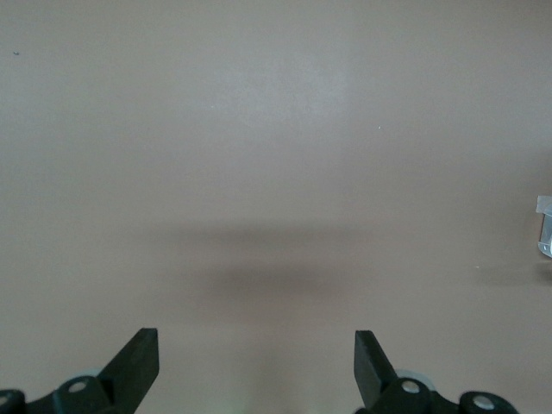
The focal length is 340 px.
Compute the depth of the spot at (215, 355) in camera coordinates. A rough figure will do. The spot at (215, 355) has a depth from the camera of 62cm.
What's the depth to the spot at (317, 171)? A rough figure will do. The camera's distance to the spot at (317, 171) comes out to 56cm.
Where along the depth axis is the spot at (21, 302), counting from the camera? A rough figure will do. The estimated depth of the spot at (21, 302) from the camera is 59cm.
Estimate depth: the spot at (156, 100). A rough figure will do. From the look of it, the spot at (156, 100) is 54cm from the camera.
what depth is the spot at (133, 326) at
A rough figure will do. Along the camera's viewing axis, the spot at (133, 326) is 60cm out.
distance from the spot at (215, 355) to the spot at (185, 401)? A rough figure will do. The vector from the spot at (215, 355) to the spot at (185, 401) has a length of 11cm.
